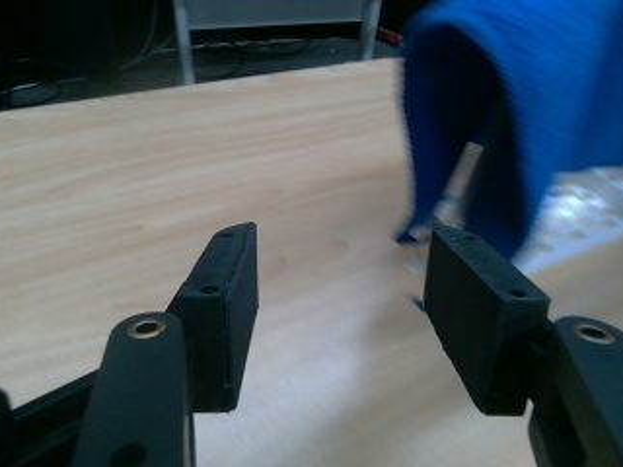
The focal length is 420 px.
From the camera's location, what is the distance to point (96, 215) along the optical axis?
0.889ft

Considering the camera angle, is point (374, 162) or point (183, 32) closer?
point (374, 162)

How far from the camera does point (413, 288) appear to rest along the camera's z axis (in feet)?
0.831

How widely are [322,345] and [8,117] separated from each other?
1.051 feet

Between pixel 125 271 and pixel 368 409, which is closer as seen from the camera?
pixel 368 409

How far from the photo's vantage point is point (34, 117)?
1.119 feet

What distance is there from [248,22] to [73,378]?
1582mm

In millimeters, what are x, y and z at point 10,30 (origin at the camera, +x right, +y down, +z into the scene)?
(-1063, -719, 1445)

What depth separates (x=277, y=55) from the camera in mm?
1925

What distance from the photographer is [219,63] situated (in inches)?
71.75

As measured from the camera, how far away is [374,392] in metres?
0.207

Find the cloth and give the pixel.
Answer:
(561, 96)

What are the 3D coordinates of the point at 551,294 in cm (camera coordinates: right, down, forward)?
(14.6, 3.7, 25.9)

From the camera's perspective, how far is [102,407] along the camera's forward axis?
53 millimetres

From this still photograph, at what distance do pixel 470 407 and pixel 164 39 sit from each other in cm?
189.3

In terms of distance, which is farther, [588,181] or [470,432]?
[588,181]

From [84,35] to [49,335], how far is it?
55.59 inches

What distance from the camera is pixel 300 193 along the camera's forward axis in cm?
30.4

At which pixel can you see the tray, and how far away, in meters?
(590, 205), 0.301 meters
